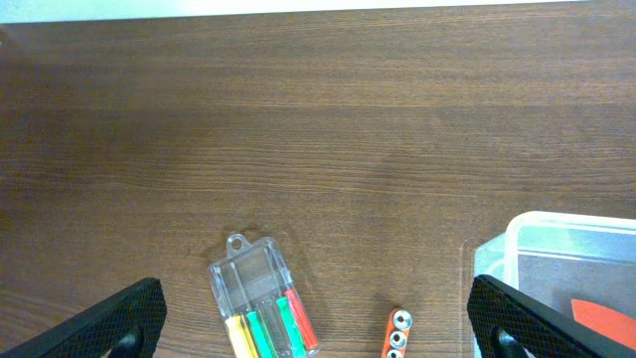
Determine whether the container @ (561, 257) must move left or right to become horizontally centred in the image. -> left
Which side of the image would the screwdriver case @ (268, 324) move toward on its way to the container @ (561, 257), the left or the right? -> right
